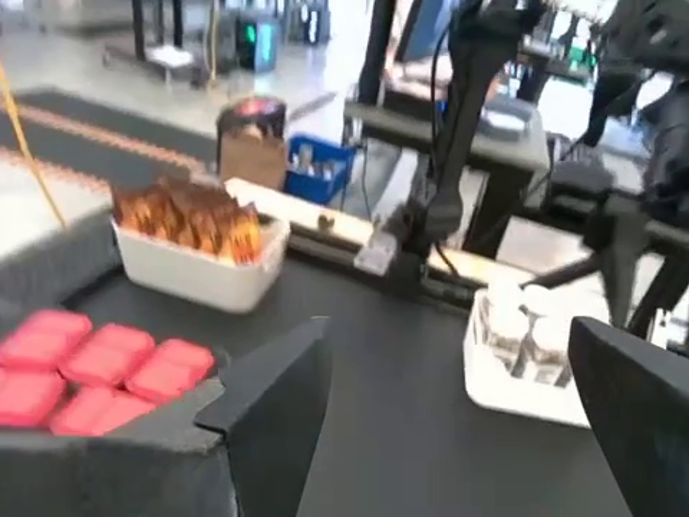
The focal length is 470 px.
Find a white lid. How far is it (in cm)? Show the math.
Position in the image: (508, 322)
Endpoints: (488, 323), (528, 323)
Size in the image = 528 - 488 = 40 px
Physical size ~ 4.8 cm
Distance from the camera = focal length * physical size / size in the image = 470 * 4.8 / 40 = 56.4 cm
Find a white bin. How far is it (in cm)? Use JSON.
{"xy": [170, 267], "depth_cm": 58.1}
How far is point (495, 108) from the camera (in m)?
1.19
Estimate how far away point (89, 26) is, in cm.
493.6
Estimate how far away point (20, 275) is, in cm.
96.8
